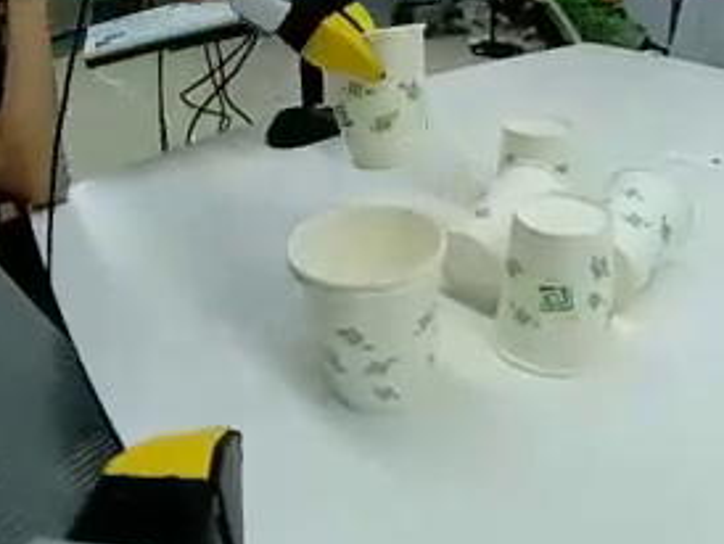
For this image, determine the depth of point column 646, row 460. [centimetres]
Measured from the camera, point column 646, row 460 is 23.4 cm away.

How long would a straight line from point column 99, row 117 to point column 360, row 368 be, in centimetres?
Going straight from point column 99, row 117 to point column 360, row 368 covers 375.8 cm.

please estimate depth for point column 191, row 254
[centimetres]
Point column 191, row 254 appears at a camera distance of 44.2 cm.

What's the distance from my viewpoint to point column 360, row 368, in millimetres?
From the lens, point column 360, row 368 is about 260 mm away.

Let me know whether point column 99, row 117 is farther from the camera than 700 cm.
no

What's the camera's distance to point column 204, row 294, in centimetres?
Point column 204, row 294 lies at roughly 39.5 cm from the camera.

